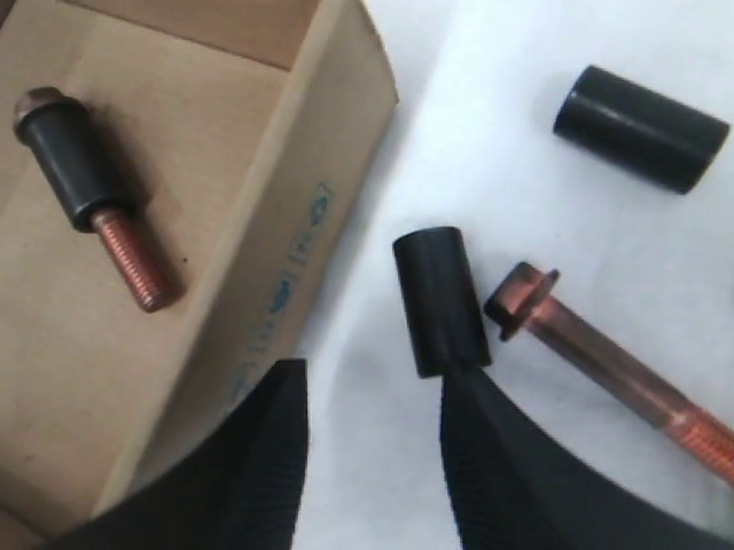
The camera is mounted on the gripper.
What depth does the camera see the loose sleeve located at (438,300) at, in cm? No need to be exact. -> 13
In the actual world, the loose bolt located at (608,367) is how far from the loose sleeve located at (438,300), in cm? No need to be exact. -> 4
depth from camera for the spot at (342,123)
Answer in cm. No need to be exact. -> 12
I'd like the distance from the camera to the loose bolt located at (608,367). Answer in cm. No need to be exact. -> 12
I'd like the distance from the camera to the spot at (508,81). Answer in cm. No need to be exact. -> 14
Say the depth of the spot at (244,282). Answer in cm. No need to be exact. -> 11
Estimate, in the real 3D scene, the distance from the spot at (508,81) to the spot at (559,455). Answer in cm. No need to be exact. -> 9
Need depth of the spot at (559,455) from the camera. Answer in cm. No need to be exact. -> 8
